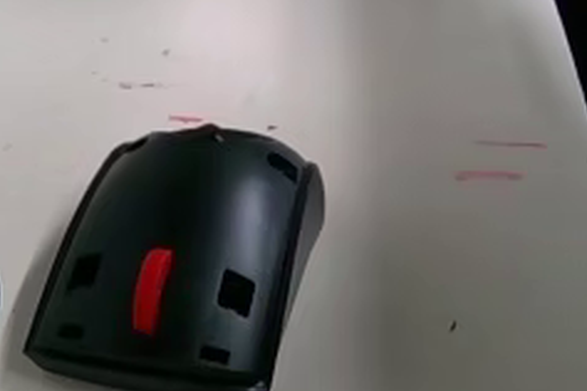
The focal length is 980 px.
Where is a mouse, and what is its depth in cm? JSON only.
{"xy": [189, 241], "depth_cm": 22.8}
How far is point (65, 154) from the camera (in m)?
0.309
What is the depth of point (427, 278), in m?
0.257
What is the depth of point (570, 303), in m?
0.248
